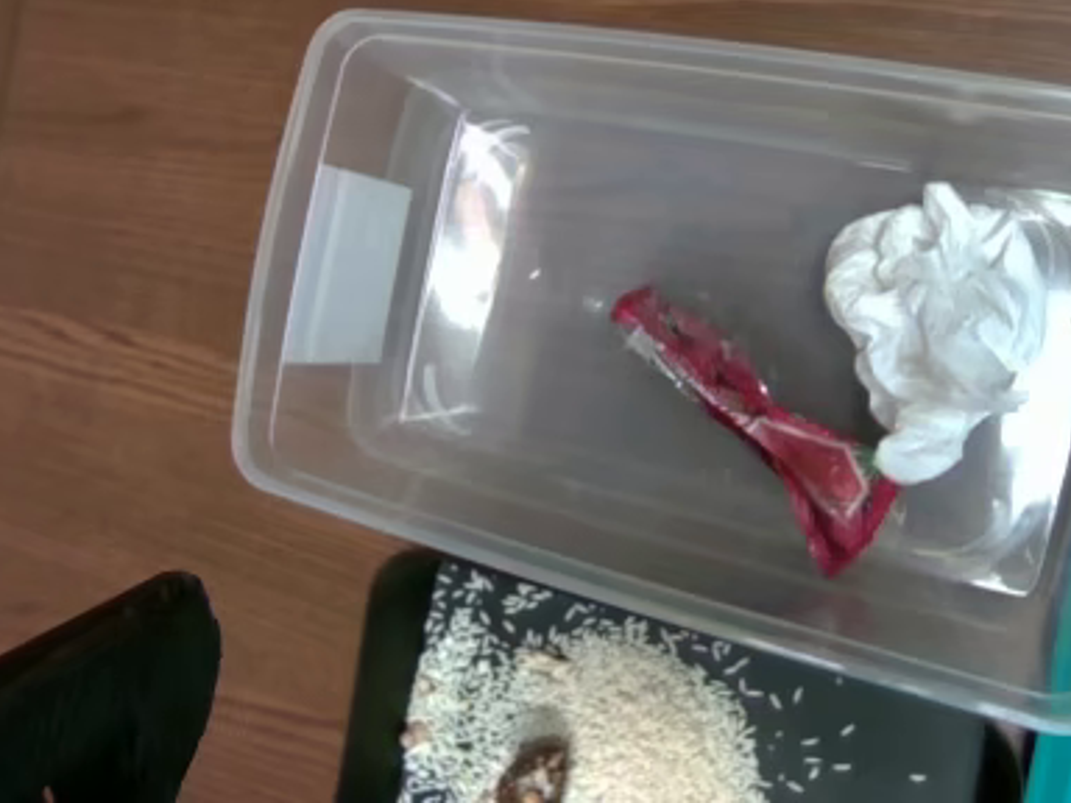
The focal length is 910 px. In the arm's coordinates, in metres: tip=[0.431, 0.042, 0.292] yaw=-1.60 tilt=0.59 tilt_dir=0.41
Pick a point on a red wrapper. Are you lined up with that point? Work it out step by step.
Red wrapper: at (821, 464)
Where the gripper would land: (838, 439)
Error right in the image: about -0.007 m
Error up in the image: about -0.010 m
Image right, in the arm's axes = (cos(yaw), sin(yaw)) = (cos(-1.60), sin(-1.60)) = (-0.029, -1.000)
Image up, in the arm's axes = (-sin(yaw), cos(yaw)) = (1.000, -0.029)
Move = error right * image right + error up * image up = -0.007 * (-0.029, -1.000) + (-0.010) * (1.000, -0.029) = (-0.010, 0.007) m
Goal = tip + move = (0.431, 0.042) + (-0.010, 0.007) = (0.421, 0.049) m
Length of the move = sqrt((-0.010)^2 + 0.007^2) = 0.012 m
Lined up (within 0.02 m)? 0.012 < 0.02, so yes
